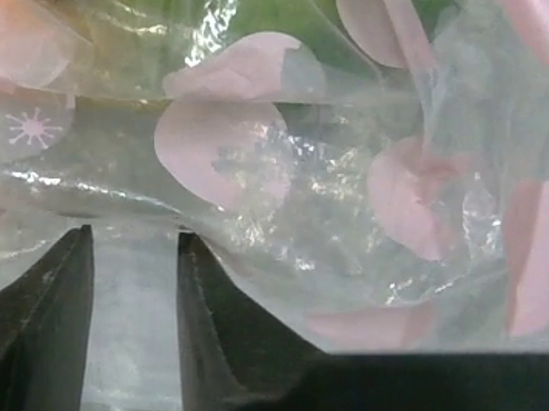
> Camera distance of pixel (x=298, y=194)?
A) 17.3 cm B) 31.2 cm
A
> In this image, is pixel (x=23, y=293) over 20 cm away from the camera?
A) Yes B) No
B
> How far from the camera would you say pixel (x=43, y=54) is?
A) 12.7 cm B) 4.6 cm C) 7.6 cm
A
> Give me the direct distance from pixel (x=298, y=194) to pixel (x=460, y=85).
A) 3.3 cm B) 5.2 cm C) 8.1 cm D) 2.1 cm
B
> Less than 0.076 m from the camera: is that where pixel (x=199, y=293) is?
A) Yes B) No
B
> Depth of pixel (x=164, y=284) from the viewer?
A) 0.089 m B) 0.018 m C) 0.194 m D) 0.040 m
C
